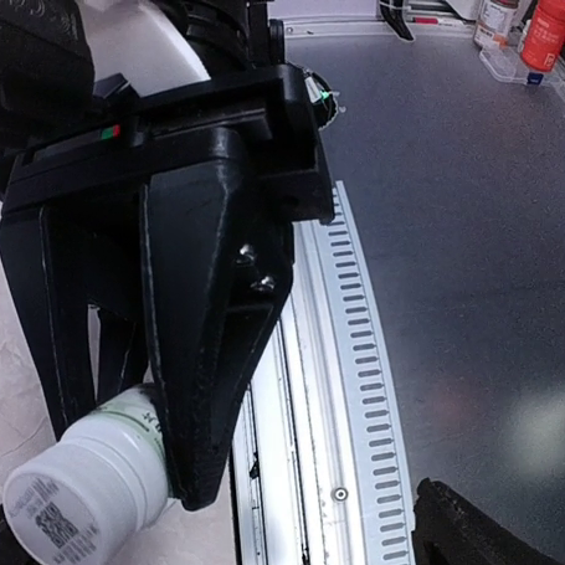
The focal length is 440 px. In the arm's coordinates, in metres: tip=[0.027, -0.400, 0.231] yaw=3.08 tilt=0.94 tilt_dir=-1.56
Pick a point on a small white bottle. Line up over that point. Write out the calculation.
Small white bottle: at (96, 487)
Spot straight below the gripper: (261, 510)
Gap right in the image: about -0.020 m
Gap up in the image: about 0.006 m
Image right, in the arm's axes = (cos(yaw), sin(yaw)) = (cos(3.08), sin(3.08)) = (-0.998, 0.062)
Image up, in the arm's axes = (-sin(yaw), cos(yaw)) = (-0.062, -0.998)
Move = gap right * image right + gap up * image up = -0.020 * (-0.998, 0.062) + 0.006 * (-0.062, -0.998) = (0.020, -0.007) m
Goal = tip + move = (0.027, -0.400) + (0.020, -0.007) = (0.047, -0.407) m
Distance to move = sqrt(0.020^2 + (-0.007)^2) = 0.021 m
Lined up before moving (within 0.02 m)? 0.021 >= 0.02, so no
